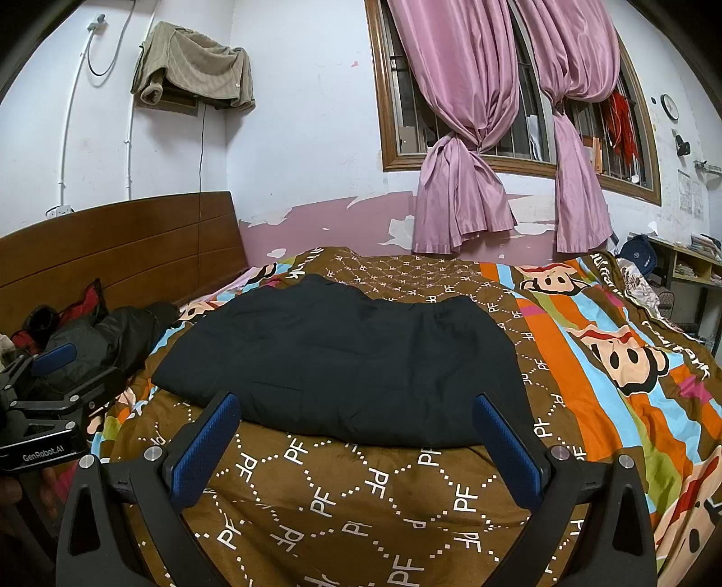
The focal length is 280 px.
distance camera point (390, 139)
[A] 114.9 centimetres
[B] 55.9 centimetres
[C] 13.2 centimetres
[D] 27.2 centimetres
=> A
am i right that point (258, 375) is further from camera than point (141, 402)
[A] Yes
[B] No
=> B
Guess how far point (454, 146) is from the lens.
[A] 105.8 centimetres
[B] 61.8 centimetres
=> A
